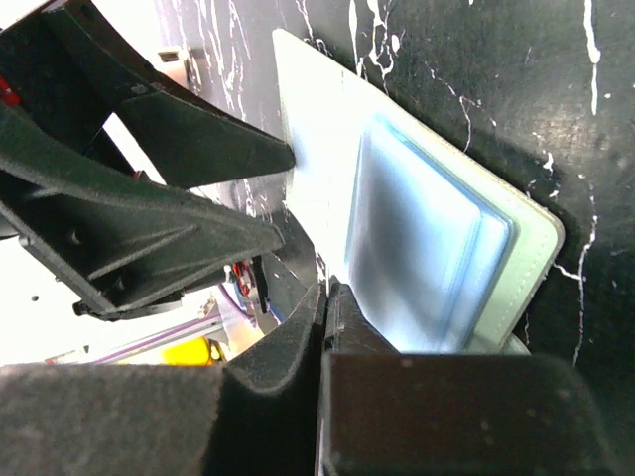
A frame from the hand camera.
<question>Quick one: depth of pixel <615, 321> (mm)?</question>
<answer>92 mm</answer>
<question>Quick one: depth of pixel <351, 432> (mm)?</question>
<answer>30 mm</answer>
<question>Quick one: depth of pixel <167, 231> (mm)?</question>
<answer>185 mm</answer>
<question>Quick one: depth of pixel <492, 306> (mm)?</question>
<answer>117 mm</answer>
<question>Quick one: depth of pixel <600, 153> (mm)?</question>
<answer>85 mm</answer>
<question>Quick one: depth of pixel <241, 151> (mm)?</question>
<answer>225 mm</answer>
